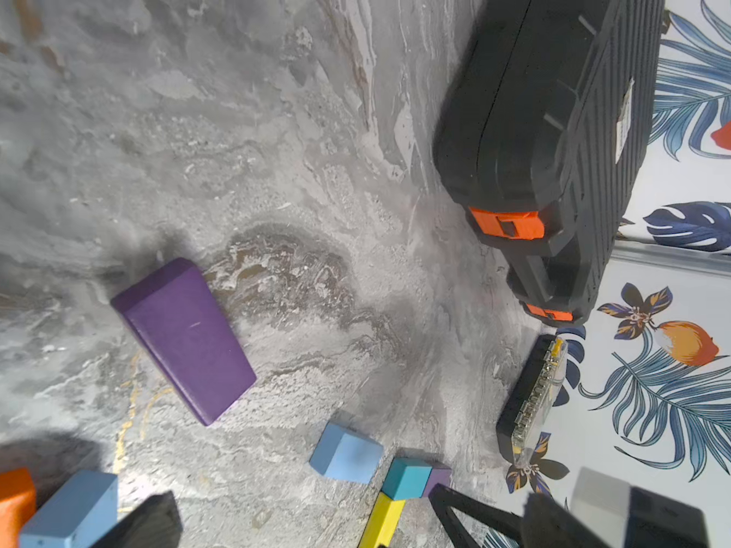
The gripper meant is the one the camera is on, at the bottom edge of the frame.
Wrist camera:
the loose purple block near (x=185, y=339) left/right from fingers - 62 mm left
tool tip to the loose purple block near (x=185, y=339) along axis - 55 mm
hand-cam up/down offset from the gripper's centerline to the loose purple block near (x=185, y=339) - 17 mm up
